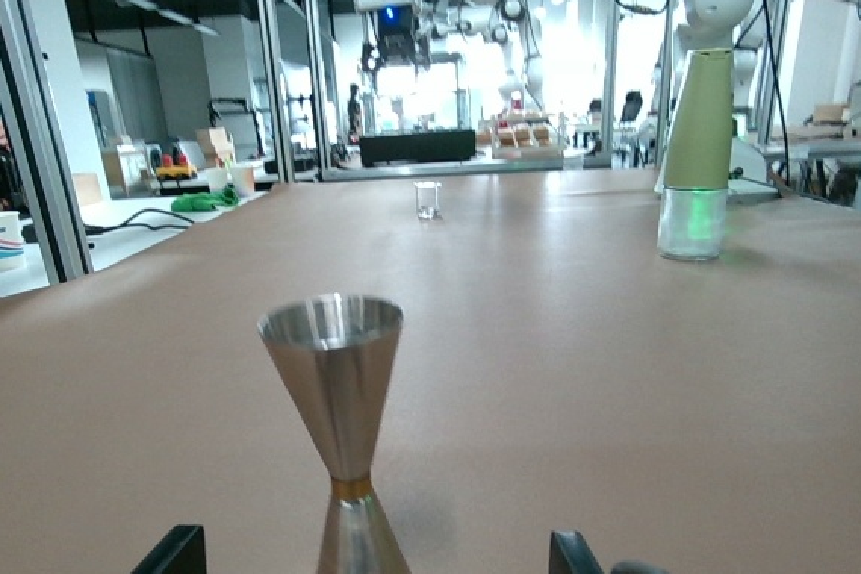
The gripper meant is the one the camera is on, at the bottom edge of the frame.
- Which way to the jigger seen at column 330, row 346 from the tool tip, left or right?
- Left.
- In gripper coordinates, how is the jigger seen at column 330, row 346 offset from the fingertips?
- Left by 1.5 cm, up by 5.9 cm, forward by 1.5 cm.
